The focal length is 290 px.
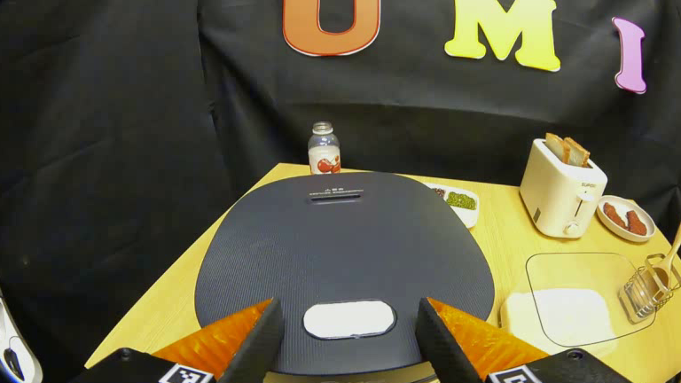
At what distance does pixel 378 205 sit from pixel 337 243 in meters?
0.061

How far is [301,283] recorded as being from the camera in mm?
171

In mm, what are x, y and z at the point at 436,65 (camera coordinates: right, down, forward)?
(248, -382, 648)

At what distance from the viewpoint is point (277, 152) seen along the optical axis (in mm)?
909

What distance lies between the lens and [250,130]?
2.851 feet

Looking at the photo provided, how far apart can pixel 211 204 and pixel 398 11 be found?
0.887 meters

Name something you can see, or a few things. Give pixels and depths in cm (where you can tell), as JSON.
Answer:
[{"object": "white button", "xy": [348, 318], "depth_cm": 14.4}, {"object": "clear chopstick holder", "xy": [642, 293]}, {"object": "white toaster", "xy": [559, 186], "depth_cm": 40.4}, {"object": "bottle", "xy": [324, 148], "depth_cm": 53.7}, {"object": "rice cooker", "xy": [346, 244], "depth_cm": 20.2}, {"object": "wooden spoon", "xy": [675, 248]}]

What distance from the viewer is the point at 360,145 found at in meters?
0.811

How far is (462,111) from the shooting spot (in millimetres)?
690

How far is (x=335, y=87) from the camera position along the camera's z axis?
2.398 feet

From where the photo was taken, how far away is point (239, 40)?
0.690m

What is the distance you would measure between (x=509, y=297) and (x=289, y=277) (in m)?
0.314

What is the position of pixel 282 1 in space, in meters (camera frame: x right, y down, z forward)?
(-0.180, -0.616, 0.623)

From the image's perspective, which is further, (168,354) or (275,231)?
(275,231)

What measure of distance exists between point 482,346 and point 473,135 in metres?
0.748

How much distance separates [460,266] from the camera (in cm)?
17.3

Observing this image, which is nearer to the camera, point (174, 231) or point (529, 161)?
point (529, 161)

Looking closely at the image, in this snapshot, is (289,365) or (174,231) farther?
(174,231)
